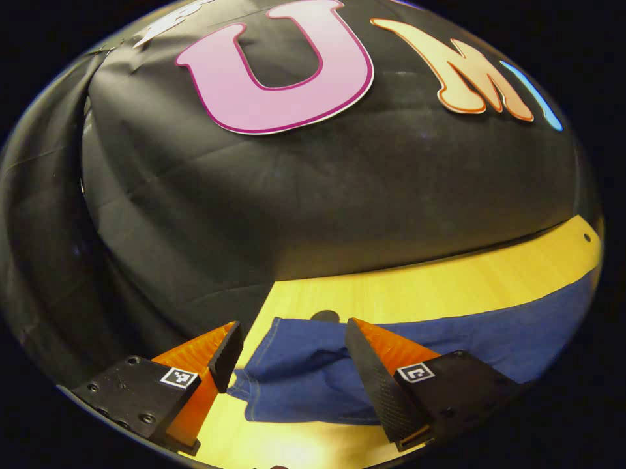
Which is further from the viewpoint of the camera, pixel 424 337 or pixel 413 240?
pixel 413 240

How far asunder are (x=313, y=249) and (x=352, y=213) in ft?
0.365

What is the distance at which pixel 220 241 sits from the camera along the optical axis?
473mm

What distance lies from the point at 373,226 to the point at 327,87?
29.7 cm

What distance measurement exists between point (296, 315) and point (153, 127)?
0.564m

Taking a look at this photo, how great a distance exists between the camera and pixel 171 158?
374mm

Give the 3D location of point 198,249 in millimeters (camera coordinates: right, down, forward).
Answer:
(-304, 46, 495)

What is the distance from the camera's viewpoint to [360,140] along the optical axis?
0.334 m

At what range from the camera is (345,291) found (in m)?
0.350

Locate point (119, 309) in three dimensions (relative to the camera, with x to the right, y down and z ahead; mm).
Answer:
(-653, 295, 432)

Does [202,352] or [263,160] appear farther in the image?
[263,160]

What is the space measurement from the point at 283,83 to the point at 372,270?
16.98 inches

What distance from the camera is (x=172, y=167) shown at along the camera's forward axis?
0.387 meters

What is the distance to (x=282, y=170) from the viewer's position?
0.386 metres

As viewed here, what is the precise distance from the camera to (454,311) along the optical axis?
0.746ft

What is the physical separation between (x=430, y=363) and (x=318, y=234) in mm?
346

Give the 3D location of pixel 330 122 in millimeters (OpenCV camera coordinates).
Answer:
(36, -221, 316)

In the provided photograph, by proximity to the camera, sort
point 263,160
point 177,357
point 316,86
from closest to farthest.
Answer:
point 177,357 → point 316,86 → point 263,160

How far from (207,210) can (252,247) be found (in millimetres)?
150

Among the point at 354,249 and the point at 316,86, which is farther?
the point at 354,249

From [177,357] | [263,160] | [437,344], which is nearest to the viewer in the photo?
[177,357]

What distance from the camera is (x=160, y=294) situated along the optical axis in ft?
1.856

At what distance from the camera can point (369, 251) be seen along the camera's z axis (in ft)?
1.281
